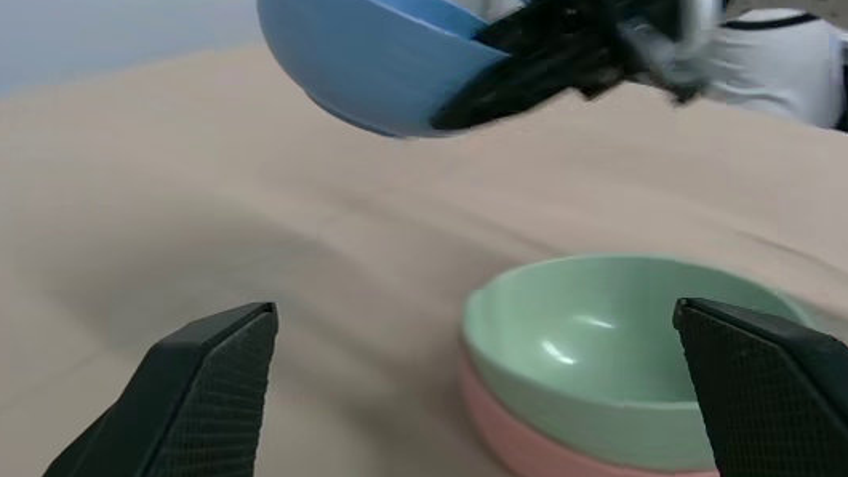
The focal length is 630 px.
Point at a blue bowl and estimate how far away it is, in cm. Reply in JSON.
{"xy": [378, 48], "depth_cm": 23.3}
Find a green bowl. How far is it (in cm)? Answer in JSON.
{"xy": [573, 344], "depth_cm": 31.0}
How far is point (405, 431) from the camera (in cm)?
26.8
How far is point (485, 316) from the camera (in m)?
0.29
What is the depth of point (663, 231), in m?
0.44
